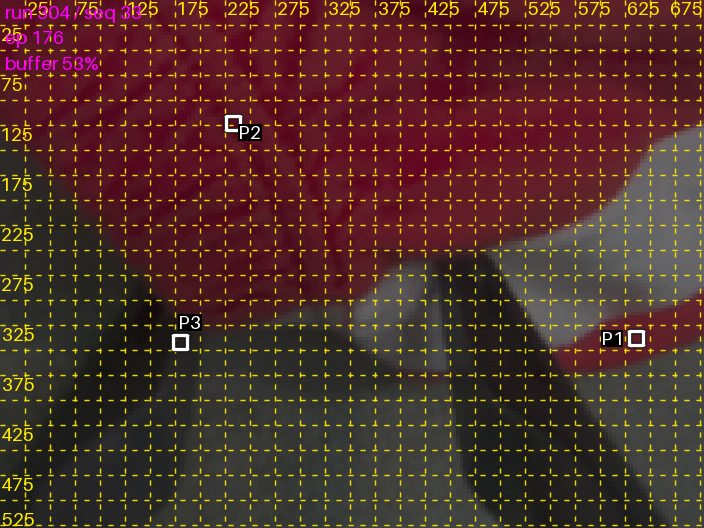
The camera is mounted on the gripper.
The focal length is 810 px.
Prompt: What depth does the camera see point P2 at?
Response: 2.6 inches

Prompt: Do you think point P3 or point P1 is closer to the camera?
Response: point P3

